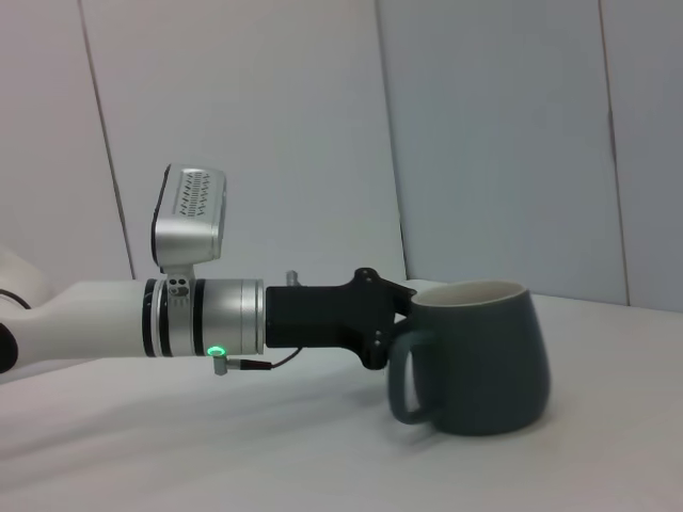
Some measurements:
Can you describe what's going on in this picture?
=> A white and silver robot arm with a black gripper reaches in from the left toward a dark grey-green mug. The mug stands on a white surface, tilted slightly, with its handle on the gripper's side. Plain pale panels form the background.
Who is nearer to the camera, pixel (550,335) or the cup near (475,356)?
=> The cup near (475,356)
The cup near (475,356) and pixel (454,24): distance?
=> 21.3 inches
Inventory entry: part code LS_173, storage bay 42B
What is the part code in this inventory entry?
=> LS_173
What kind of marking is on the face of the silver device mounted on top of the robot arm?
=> Rows of small dark slots
